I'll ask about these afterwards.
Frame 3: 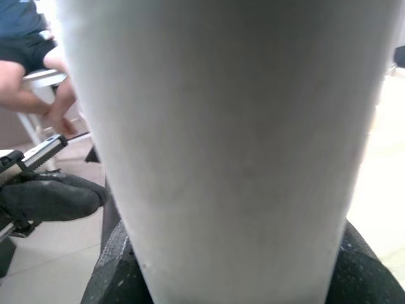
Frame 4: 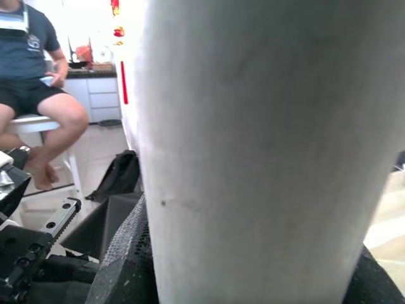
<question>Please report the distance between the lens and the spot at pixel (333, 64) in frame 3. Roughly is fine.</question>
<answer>approx. 4 cm</answer>
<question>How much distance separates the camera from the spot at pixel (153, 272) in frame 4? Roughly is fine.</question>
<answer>approx. 6 cm</answer>
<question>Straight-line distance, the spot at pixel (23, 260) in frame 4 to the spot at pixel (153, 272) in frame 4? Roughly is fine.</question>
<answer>approx. 13 cm</answer>
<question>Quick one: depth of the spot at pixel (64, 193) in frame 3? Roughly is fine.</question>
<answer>approx. 18 cm</answer>
